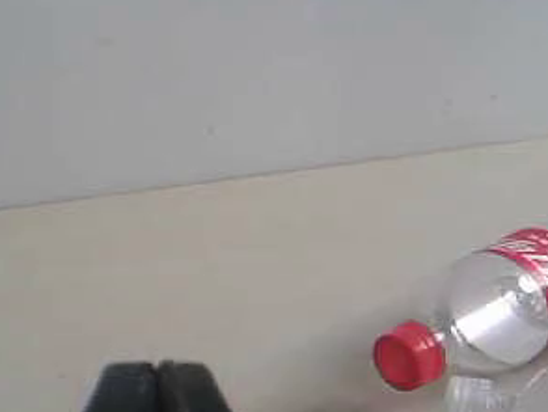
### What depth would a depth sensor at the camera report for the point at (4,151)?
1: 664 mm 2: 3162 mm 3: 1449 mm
1

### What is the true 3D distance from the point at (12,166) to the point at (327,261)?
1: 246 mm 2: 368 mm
1

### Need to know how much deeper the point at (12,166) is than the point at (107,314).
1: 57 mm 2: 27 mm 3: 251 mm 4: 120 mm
4

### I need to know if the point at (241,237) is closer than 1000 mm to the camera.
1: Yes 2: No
1

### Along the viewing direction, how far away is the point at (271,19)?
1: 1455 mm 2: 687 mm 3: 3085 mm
2

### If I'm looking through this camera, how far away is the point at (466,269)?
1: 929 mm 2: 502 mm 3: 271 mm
2

